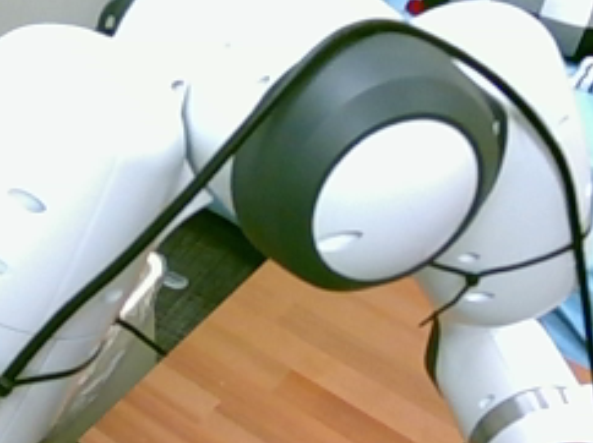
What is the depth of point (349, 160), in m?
0.335
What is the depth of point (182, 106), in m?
0.396
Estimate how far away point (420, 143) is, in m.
0.339
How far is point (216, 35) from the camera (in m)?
0.381
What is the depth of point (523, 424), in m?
0.655
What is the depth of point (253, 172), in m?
0.347
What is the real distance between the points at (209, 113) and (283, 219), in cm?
5.8
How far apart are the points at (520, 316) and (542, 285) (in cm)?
2.7
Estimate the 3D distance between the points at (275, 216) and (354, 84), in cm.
5.5
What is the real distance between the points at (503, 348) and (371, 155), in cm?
40.9
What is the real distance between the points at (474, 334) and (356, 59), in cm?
41.6
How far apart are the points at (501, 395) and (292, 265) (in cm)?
36.7
